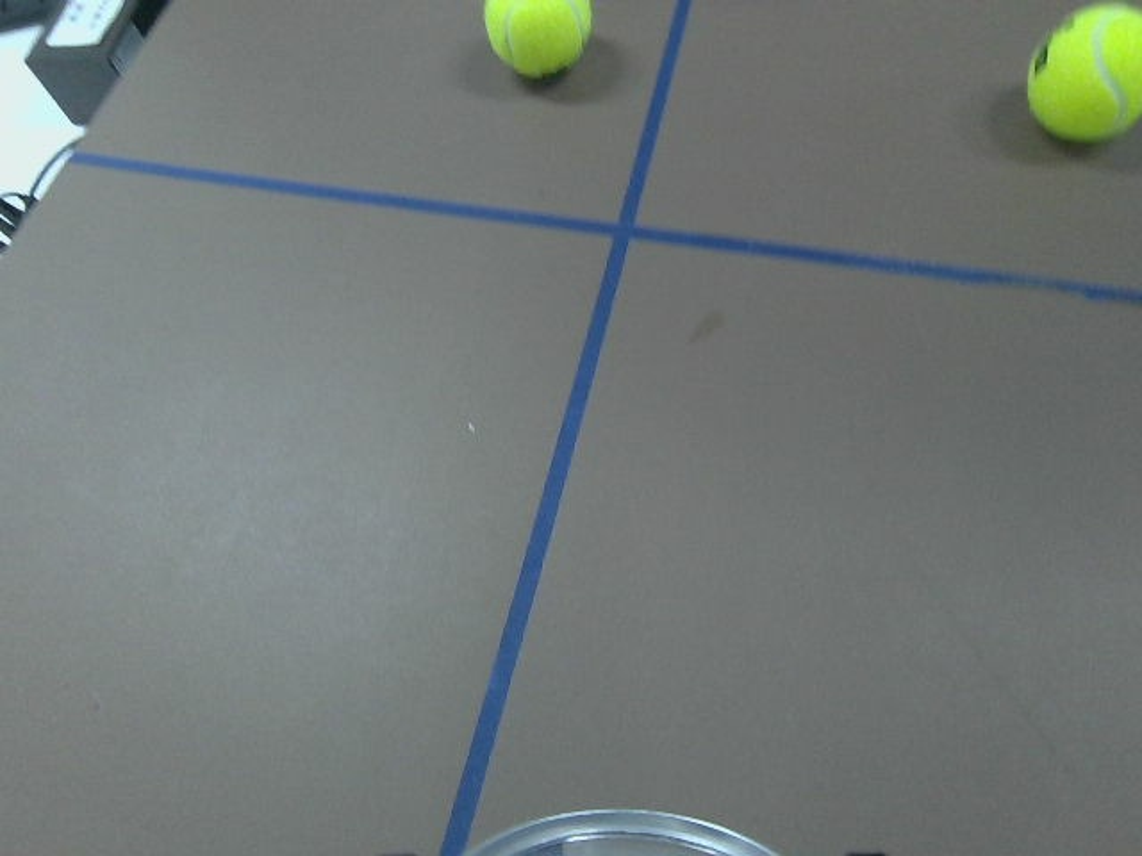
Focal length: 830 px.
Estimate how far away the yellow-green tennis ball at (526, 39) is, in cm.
54.8
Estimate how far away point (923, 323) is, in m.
0.451
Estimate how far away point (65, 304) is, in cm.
51.7
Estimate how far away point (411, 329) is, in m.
0.483
